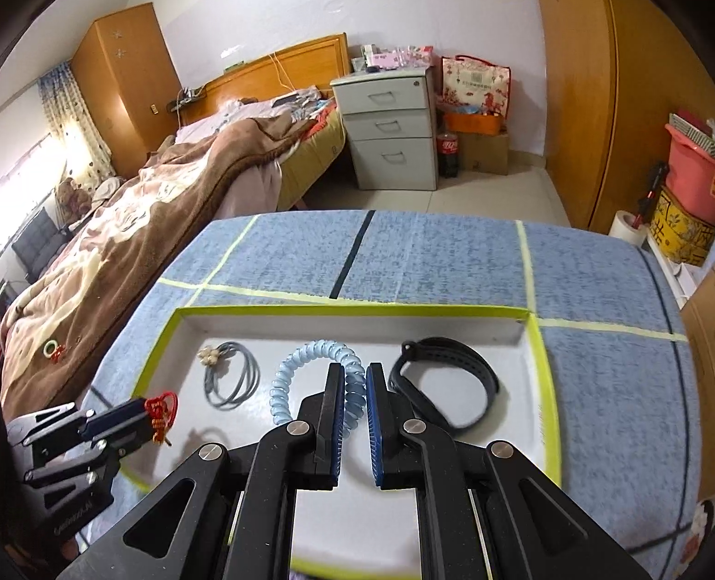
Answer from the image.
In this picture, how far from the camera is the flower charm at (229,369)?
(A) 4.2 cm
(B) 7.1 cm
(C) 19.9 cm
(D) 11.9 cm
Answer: C
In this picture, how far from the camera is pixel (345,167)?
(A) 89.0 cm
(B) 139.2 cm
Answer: B
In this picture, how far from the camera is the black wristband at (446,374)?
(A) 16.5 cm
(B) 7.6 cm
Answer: A
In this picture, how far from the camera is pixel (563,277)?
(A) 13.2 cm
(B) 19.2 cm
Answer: B
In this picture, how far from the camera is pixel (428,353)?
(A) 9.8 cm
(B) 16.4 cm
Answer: B
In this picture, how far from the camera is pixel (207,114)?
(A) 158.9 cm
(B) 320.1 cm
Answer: A
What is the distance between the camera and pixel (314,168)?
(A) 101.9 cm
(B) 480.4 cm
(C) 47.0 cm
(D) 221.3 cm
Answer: A
